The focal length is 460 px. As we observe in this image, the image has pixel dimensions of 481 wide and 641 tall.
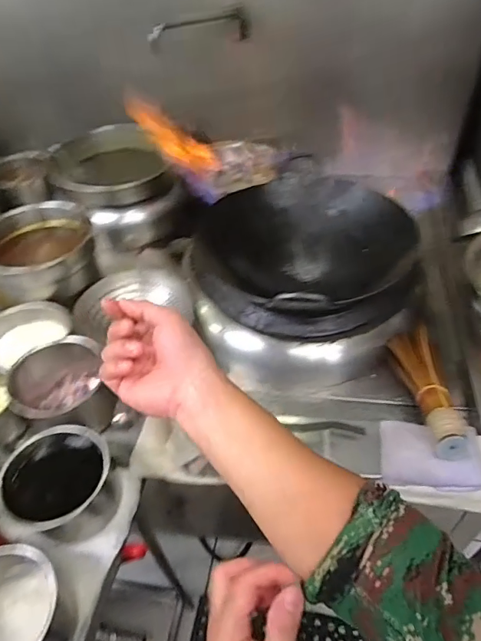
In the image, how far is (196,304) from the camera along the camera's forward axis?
979 mm

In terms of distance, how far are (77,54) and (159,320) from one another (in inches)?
70.07

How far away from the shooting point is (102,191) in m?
1.301

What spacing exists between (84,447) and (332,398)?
1.509 ft

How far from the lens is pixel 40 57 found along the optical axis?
183.3cm

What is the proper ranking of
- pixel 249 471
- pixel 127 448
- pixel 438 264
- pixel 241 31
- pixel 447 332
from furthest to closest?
1. pixel 241 31
2. pixel 438 264
3. pixel 447 332
4. pixel 127 448
5. pixel 249 471

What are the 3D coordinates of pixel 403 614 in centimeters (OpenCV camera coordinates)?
(11.0, 19.9, 28.6)

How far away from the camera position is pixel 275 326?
88.3cm

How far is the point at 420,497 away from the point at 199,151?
85.5 centimetres

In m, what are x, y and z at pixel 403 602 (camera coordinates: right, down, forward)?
(0.111, 0.192, 0.288)

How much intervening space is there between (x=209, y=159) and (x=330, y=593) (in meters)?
0.966

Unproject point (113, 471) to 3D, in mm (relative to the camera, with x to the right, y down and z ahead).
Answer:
(-209, 252, 752)

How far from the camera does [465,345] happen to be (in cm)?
90.5

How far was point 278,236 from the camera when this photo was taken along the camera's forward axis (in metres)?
1.024

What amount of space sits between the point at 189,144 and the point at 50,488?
0.775 meters

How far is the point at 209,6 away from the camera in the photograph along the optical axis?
4.114 feet

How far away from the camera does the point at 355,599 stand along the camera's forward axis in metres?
0.303

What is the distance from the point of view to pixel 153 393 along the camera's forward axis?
41.0 cm

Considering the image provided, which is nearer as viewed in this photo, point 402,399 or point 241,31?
point 402,399

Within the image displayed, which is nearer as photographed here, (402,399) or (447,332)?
(402,399)

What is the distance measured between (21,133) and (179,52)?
97.1cm

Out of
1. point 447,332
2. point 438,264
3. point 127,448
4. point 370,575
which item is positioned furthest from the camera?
point 438,264

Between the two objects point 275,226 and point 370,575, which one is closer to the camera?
point 370,575
